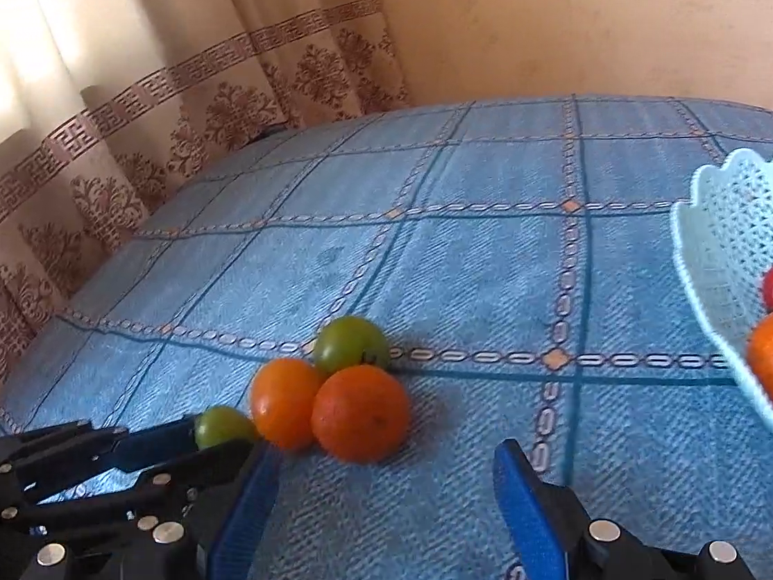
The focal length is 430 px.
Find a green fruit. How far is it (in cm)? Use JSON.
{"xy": [350, 341], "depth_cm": 18.7}
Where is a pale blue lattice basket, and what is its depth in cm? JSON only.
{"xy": [740, 237], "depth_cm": 15.5}
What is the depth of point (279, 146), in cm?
52.2
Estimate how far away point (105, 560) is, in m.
0.069
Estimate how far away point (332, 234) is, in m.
0.311
